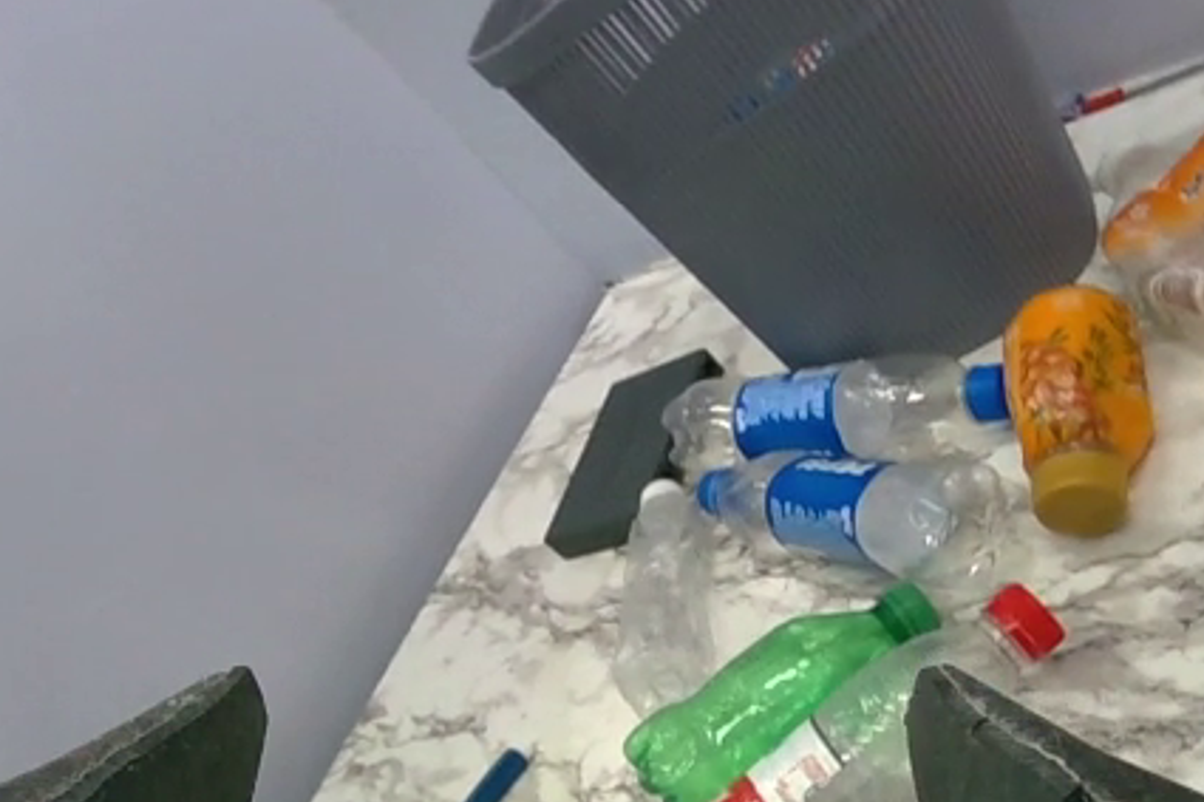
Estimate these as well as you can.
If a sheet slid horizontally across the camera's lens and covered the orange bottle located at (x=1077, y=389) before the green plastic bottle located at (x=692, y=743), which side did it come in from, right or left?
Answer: right
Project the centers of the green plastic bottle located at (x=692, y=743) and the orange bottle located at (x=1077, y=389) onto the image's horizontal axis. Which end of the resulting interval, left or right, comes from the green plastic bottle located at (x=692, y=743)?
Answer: left
